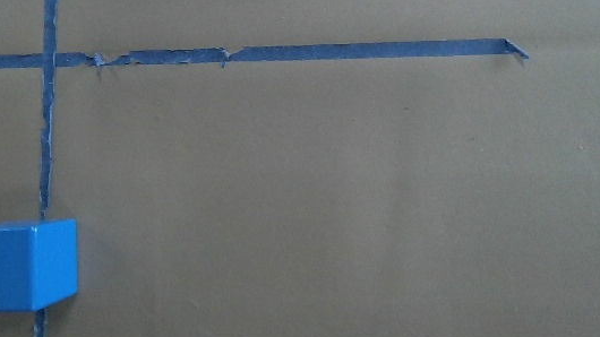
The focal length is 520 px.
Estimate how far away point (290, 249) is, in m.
0.338
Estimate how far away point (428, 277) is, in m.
0.326
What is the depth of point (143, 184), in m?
0.352
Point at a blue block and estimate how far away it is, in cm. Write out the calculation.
Location: (18, 265)
Opposite edges: (18, 222), (20, 310)
Size in pixels = √((20 − 18)² + (310 − 222)²) = 88 px
Actual size ≈ 5.1 cm
Depth = focal length × actual size ÷ size in pixels = 520 × 5.1 ÷ 88 = 30.1 cm
